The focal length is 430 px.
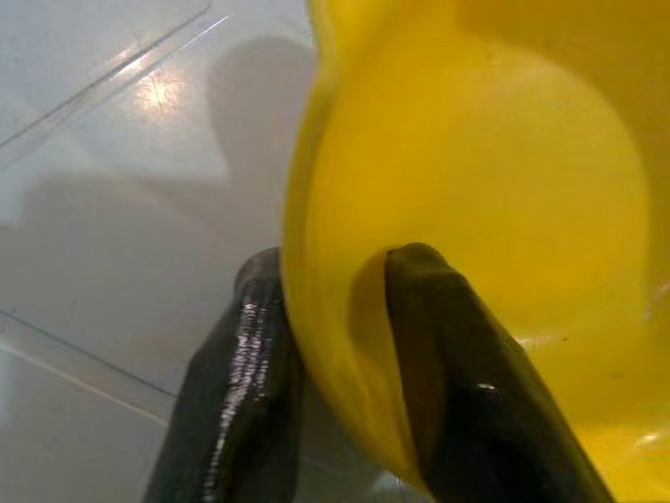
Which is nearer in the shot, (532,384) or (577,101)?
(532,384)

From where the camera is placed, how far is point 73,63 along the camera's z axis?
104 mm

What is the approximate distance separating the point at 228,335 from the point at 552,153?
9.6 centimetres

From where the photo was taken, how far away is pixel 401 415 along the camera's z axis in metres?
0.080

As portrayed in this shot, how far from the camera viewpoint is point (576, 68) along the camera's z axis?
0.110 m

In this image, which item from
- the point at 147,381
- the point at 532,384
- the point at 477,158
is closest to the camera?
the point at 532,384

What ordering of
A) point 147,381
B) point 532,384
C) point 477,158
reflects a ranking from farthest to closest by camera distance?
1. point 477,158
2. point 147,381
3. point 532,384

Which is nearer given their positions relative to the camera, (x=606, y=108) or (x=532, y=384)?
(x=532, y=384)

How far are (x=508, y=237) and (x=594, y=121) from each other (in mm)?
40

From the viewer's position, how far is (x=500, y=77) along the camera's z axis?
107 millimetres

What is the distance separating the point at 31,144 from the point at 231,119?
0.149 feet

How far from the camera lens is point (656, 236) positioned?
0.382ft

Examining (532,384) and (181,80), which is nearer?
(532,384)

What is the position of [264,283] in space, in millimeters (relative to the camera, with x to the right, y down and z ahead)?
(-13, 7, 78)

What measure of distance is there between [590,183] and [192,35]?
0.114 metres

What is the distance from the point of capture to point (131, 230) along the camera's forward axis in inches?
3.83

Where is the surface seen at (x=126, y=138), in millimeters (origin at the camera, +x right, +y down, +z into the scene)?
(-51, -26, 104)

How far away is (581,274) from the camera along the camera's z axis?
0.379ft

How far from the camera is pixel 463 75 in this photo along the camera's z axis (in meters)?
0.104

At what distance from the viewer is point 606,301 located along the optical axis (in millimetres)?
117

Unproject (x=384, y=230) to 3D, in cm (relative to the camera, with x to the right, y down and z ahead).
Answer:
(1.2, -0.4, 9.9)

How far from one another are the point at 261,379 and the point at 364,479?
4.7 centimetres
